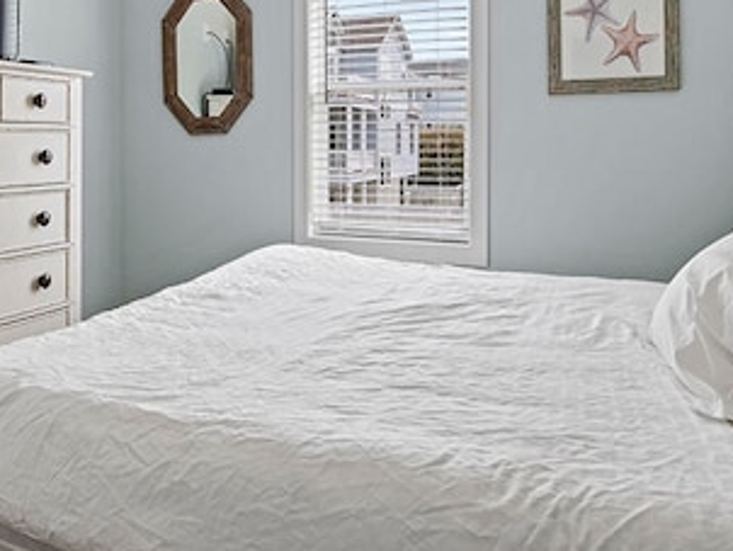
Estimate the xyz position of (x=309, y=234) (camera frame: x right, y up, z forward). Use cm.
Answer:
(-28, 21, 379)

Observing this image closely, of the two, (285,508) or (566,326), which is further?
(566,326)

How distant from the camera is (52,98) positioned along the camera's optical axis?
9.70ft

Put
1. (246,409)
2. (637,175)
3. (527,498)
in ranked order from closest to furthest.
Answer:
(527,498), (246,409), (637,175)

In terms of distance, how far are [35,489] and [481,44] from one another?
2668 mm

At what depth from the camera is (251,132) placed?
150 inches

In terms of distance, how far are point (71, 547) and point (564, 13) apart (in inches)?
109

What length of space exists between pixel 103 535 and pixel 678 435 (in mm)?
936

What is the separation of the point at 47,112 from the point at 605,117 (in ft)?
7.45

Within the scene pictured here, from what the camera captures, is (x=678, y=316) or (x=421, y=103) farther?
(x=421, y=103)

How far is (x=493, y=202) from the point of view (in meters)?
3.48

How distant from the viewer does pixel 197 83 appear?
3.87 meters

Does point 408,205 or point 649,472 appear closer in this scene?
point 649,472

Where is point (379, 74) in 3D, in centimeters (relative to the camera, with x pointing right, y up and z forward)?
(6, 96, 361)

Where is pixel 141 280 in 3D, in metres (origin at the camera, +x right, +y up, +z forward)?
(-1.21, -0.02, 4.15)

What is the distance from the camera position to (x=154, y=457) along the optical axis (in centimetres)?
131

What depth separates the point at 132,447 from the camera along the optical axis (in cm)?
133

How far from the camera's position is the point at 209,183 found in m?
3.92

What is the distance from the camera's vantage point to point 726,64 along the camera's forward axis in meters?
3.09

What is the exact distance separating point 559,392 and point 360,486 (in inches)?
20.5

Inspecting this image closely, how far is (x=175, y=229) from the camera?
4.02 metres

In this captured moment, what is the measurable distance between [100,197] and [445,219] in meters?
1.78

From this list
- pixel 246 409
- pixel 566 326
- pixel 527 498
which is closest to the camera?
pixel 527 498
